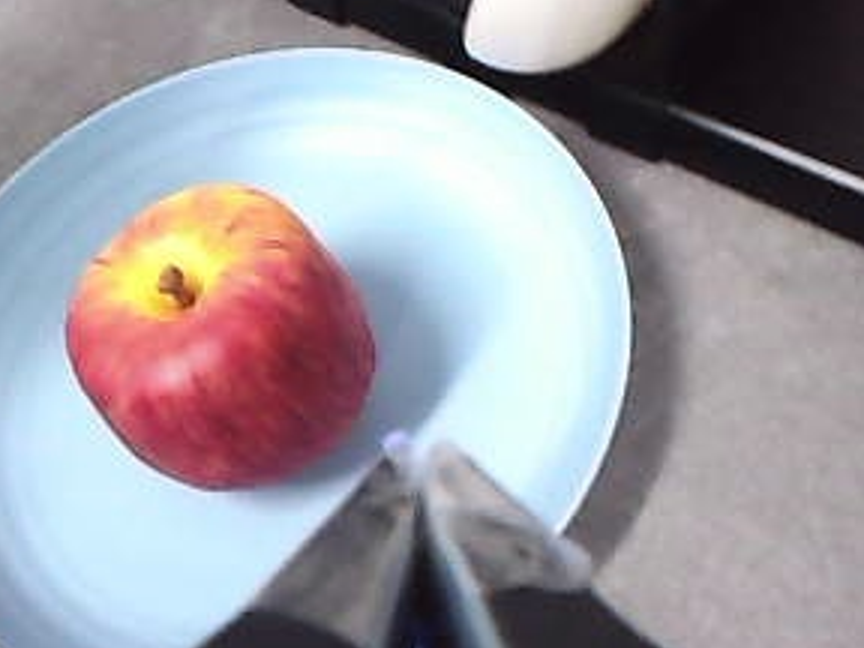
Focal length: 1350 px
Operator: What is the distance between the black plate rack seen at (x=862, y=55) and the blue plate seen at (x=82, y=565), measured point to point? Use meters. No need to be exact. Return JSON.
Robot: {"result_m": 0.26}
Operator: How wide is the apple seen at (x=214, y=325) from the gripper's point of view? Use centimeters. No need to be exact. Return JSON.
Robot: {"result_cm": 6}
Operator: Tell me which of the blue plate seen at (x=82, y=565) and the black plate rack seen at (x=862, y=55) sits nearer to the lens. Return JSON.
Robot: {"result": "blue plate"}
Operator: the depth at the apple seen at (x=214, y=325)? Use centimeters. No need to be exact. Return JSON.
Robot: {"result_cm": 30}
